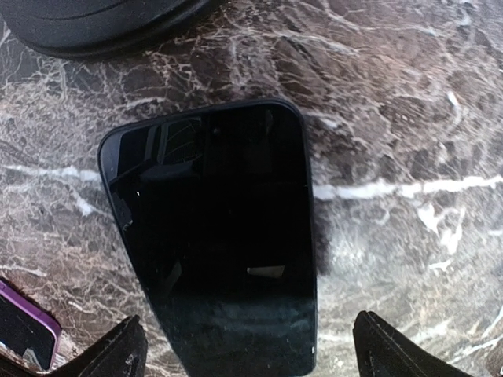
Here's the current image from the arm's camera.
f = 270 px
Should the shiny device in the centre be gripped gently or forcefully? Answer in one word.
Gently
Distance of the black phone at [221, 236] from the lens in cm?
9.4 cm
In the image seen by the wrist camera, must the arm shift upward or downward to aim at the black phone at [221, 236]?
Up
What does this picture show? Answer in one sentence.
A flat, glossy black device that looks like a phone lies on a dark marble-patterned surface with white veins, with part of a purple-edged device at the left and part of a rounded black object at the top.
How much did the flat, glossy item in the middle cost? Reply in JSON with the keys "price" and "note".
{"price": null, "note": "The price can't be told from the photo."}
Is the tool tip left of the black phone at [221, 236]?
No
